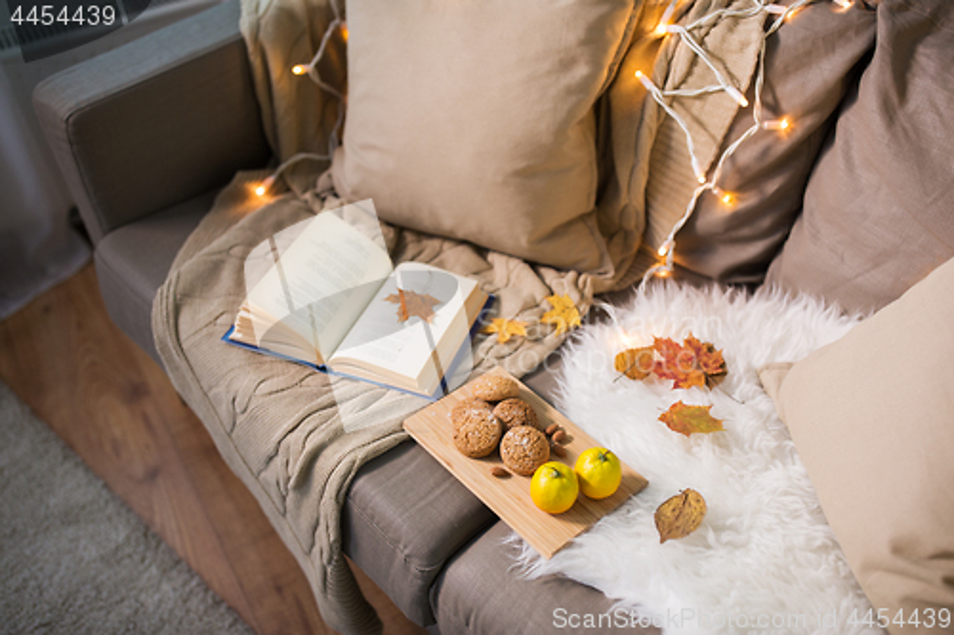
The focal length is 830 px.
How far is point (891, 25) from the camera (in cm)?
93.7
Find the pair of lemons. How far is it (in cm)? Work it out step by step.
Position in the image: (577, 479)
Opposite edges: (531, 496), (621, 466)
Apparent span = sqrt((621 - 531)^2 + (496 - 466)^2) = 95 px
Actual span: about 9.9 cm
Depth = focal length * actual span / apparent span = 830 * 9.9 / 95 = 86.5 cm
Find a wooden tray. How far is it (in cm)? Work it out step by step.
Position in the image: (516, 485)
Opposite edges: (409, 418), (600, 517)
Apparent span = sqrt((600 - 409)^2 + (517 - 418)^2) = 215 px
Actual span: about 23.1 cm
Depth = focal length * actual span / apparent span = 830 * 23.1 / 215 = 89.2 cm
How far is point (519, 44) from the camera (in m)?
1.032
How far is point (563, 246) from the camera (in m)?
1.141
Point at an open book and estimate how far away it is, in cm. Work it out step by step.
Position in the image: (357, 309)
Opposite edges: (247, 277), (468, 334)
Apparent span = sqrt((468 - 247)^2 + (334 - 277)^2) = 228 px
Actual span: about 28.7 cm
Depth = focal length * actual span / apparent span = 830 * 28.7 / 228 = 104.5 cm
